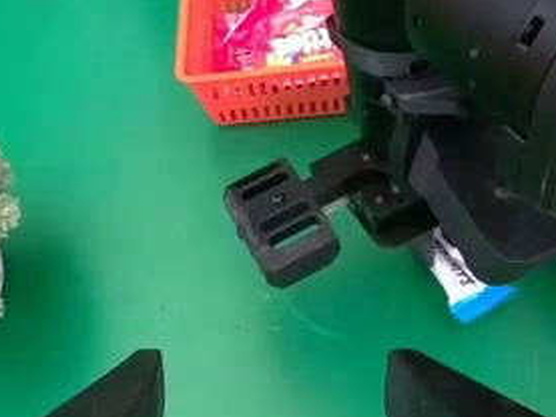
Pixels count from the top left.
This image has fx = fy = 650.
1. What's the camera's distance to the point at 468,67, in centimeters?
16.5 centimeters
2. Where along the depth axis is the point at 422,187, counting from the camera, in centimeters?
22.9 centimeters
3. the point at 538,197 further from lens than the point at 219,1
No
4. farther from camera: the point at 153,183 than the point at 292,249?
Yes
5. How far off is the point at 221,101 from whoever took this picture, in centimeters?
39.8 centimeters
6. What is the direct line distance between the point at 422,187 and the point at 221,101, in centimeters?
19.7 centimeters
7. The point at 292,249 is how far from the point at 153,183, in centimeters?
17.5 centimeters
